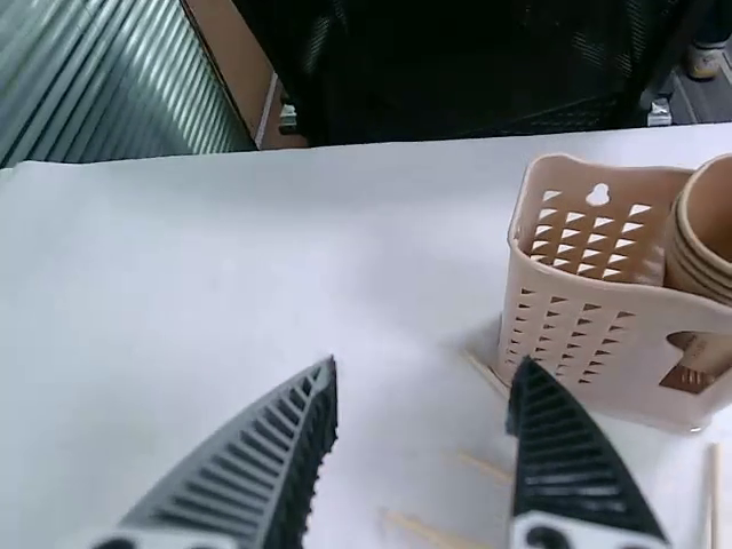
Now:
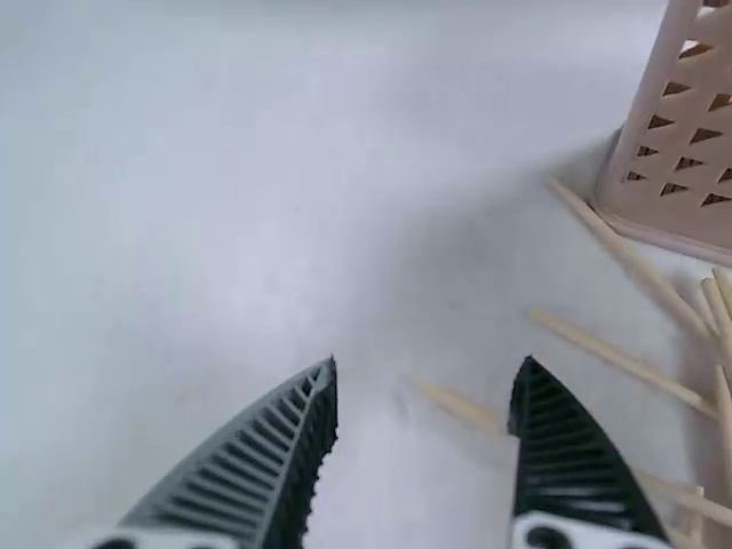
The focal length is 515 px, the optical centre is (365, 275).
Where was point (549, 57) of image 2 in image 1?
[455, 255]
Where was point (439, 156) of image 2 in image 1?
[391, 336]
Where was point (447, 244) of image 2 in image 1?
[403, 403]
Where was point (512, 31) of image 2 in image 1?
[430, 235]
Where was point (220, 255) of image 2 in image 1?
hidden
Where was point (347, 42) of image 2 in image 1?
[318, 248]
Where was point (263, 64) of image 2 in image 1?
[260, 269]
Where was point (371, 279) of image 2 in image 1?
[356, 434]
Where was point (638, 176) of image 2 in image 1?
[512, 356]
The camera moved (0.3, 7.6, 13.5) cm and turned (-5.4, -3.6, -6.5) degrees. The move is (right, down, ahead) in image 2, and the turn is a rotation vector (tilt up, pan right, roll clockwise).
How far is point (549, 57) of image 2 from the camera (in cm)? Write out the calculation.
Match in image 1: (455, 255)
Lens distortion: small
Corrected for the turn = (455, 255) rotated by (5.4, 3.6, 6.5) degrees = (494, 218)
Disparity in y = 218 - 57 = 161 px
Pixels from centre = 218 - 275 = -57 px
Depth = (focal length * move down - pixels from centre * move ahead) / disparity = (515 * 7.6 - (-57) * 13.5) / 161 = (3914 - (-769.5)) / 161 = 4683.5 / 161 = 29.1 cm
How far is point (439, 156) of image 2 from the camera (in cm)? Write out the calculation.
Match in image 1: (391, 336)
Lens distortion: small
Corrected for the turn = (391, 336) rotated by (5.4, 3.6, 6.5) degrees = (419, 292)
Disparity in y = 292 - 156 = 136 px
Pixels from centre = 292 - 275 = 17 px
Depth = (focal length * move down - pixels from centre * move ahead) / disparity = (515 * 7.6 - 17 * 13.5) / 136 = (3914 - 229.5) / 136 = 3684.5 / 136 = 27.1 cm
